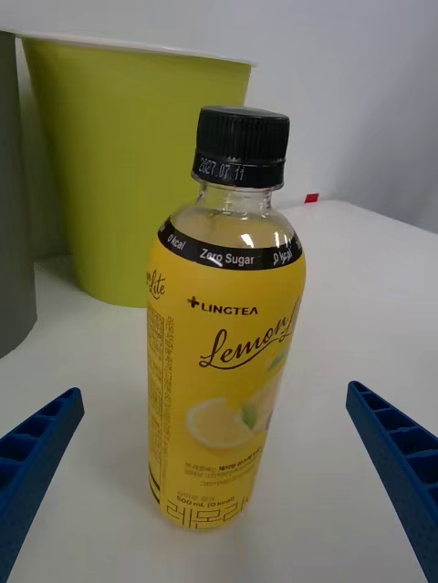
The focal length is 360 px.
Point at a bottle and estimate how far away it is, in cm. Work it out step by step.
Pixel: (229, 355)
Edges: (147, 318), (297, 318)
Span in the image = 297 - 147 = 150 px
Actual span ~ 5.8 cm
Distance = focal length * actual span / span in the image = 360 * 5.8 / 150 = 13.9 cm
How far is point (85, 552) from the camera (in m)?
0.182
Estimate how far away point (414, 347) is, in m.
0.357
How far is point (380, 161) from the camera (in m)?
0.811
